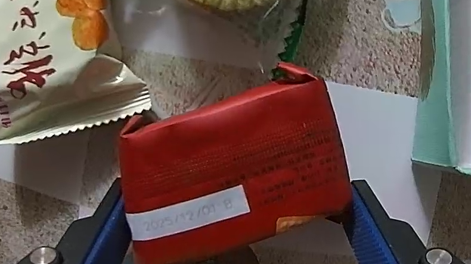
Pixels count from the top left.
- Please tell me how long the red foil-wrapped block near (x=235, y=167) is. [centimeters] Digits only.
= 6.4
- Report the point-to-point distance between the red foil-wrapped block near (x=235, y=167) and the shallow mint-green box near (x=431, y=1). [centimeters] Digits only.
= 8.5
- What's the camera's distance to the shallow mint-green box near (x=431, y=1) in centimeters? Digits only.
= 10.9
